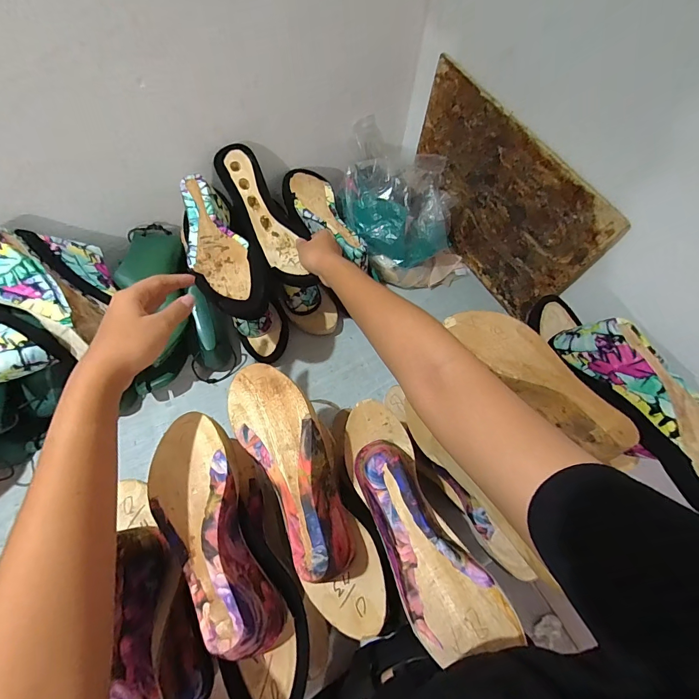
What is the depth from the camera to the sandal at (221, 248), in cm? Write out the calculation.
Edge pixels: (181, 192), (267, 311)
Actual size across the view ≈ 19.3 cm
Size in the image = sqrt((267 - 181)^2 + (311 - 192)^2) = 147 px
Focal length ≈ 360 px
Distance from the camera = focal length * actual size / size in the image = 360 * 19.3 / 147 = 47.3 cm
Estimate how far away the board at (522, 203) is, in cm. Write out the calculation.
Edge pixels: (440, 54), (621, 237)
Actual size across the view ≈ 41.8 cm
Size in the image = sqrt((621 - 440)^2 + (237 - 54)^2) = 257 px
Distance from the camera = focal length * actual size / size in the image = 360 * 41.8 / 257 = 58.6 cm
